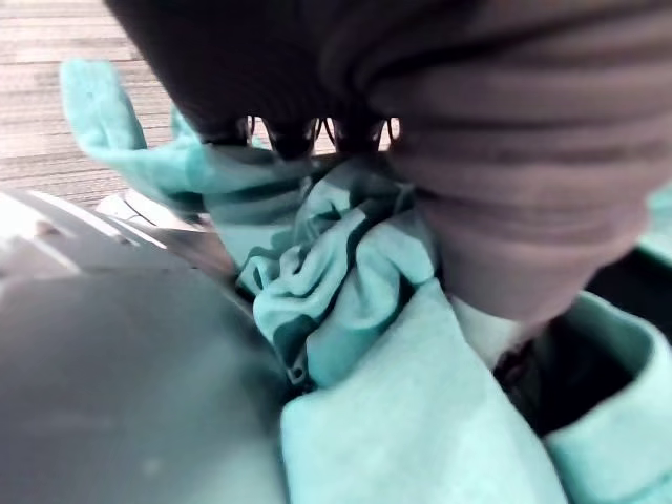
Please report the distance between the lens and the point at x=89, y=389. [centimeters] 7.5
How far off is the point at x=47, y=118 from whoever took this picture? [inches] 22.8
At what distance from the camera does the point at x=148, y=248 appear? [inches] 4.8
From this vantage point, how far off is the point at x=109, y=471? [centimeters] 6.1
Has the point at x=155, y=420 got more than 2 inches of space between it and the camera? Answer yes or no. Yes.
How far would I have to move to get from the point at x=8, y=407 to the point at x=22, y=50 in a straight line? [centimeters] 85.2
